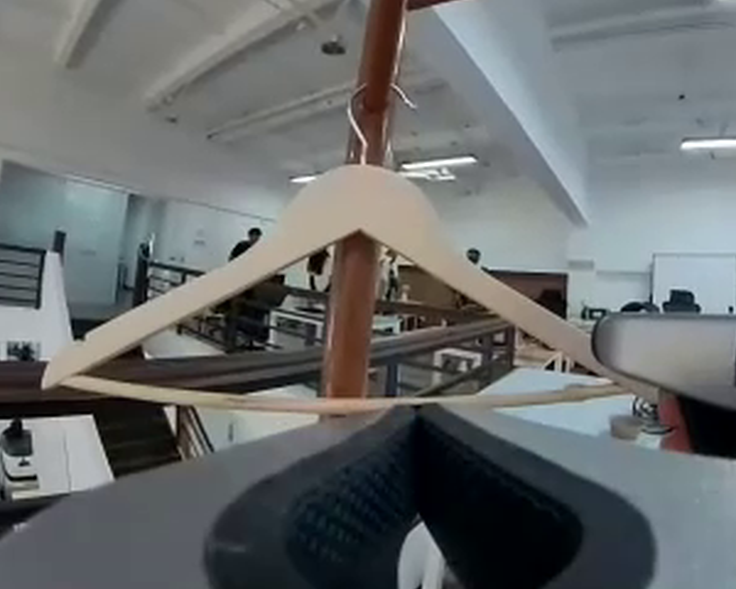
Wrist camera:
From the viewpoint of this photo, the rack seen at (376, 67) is 10.0 in away.
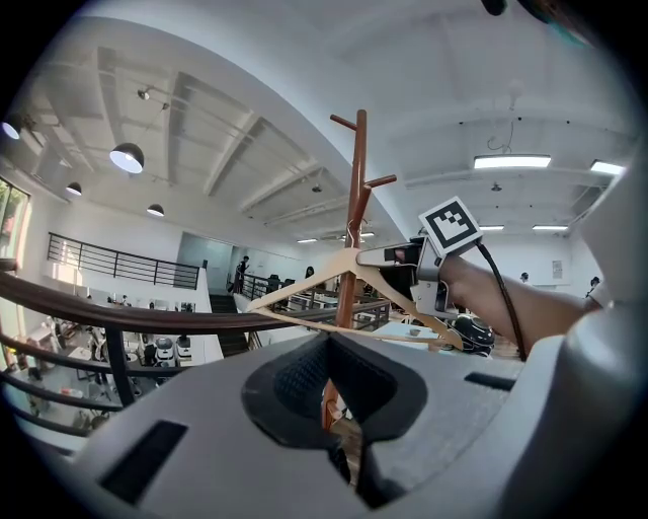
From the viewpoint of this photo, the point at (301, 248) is 332.3 in away.
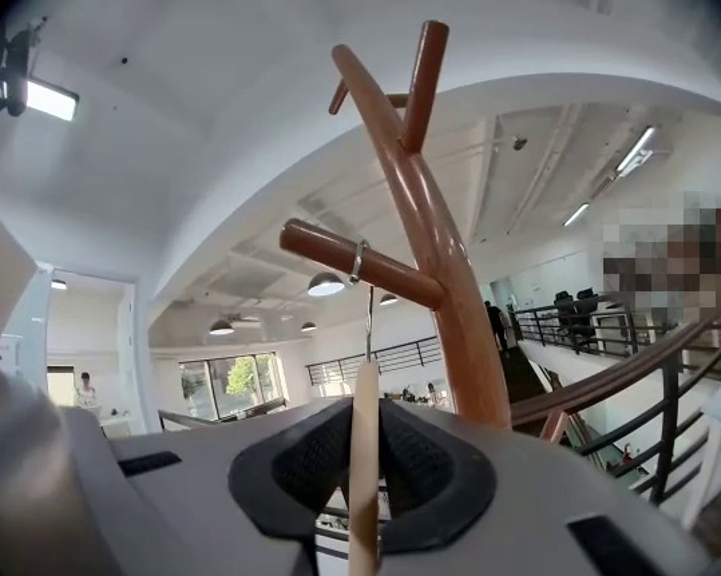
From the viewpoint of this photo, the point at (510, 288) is 243.9 in away.
